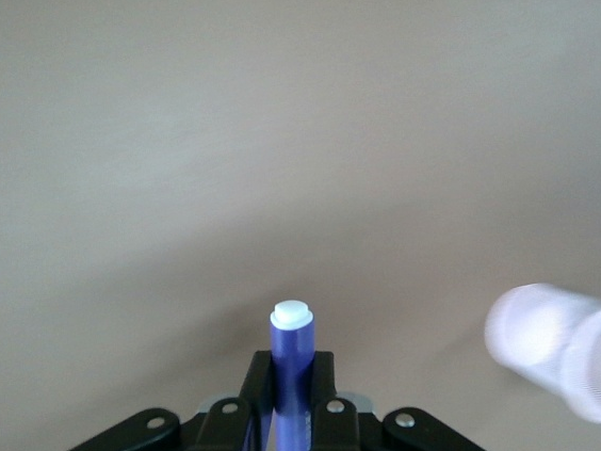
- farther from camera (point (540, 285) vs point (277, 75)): point (540, 285)
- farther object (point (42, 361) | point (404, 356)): point (404, 356)
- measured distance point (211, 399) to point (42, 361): 12.4 cm
